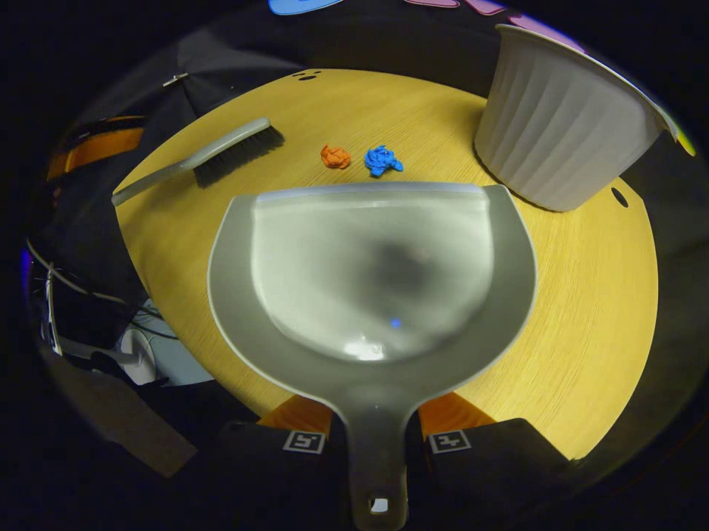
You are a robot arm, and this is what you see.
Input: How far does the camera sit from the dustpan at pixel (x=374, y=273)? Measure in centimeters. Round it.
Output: 17cm.
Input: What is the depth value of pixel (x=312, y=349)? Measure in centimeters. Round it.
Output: 15cm.
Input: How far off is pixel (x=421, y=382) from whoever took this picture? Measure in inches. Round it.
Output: 4in.
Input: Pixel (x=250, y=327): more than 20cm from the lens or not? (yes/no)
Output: No.
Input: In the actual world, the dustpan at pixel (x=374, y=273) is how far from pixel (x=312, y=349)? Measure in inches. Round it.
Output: 3in.
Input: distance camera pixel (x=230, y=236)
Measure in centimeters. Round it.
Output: 16cm.
